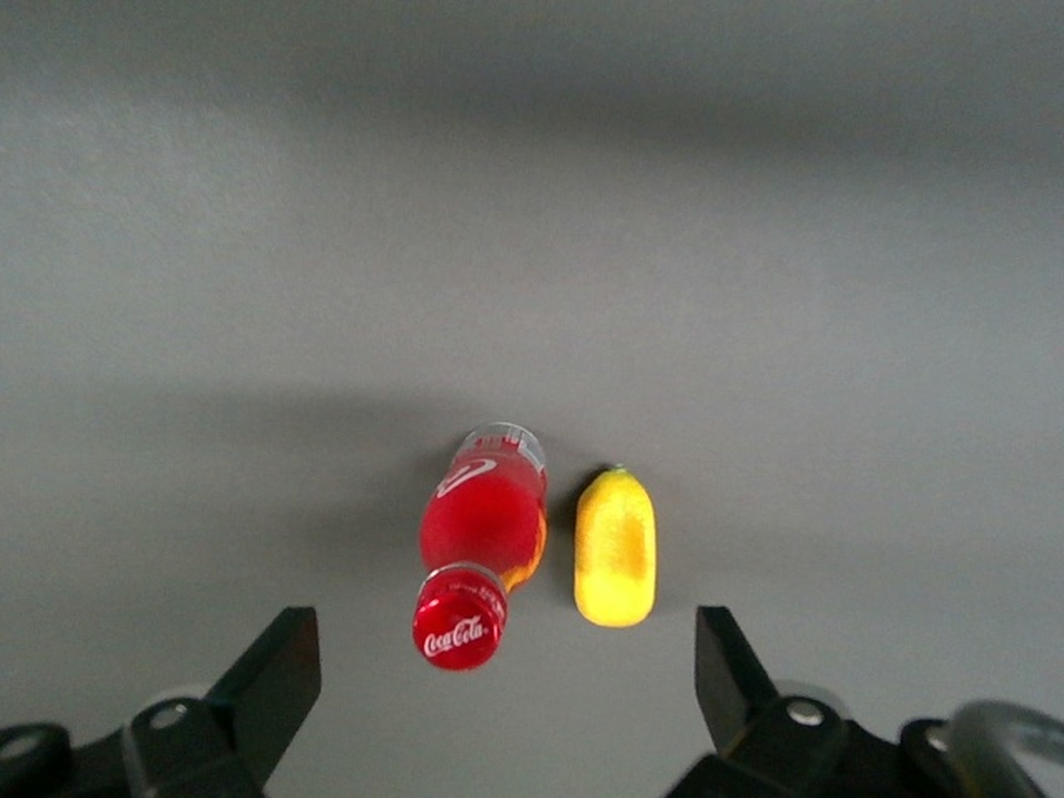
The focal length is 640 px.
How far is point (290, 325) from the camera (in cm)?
35.1
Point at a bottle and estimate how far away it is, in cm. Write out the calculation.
Position in the image: (486, 514)
Opposite edges: (421, 541), (542, 552)
Apparent size = sqrt((542 - 421)^2 + (552 - 541)^2) = 121 px
Actual size: about 4.8 cm
Depth = focal length * actual size / apparent size = 640 * 4.8 / 121 = 25.4 cm
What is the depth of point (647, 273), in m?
0.348
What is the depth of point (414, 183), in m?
0.340
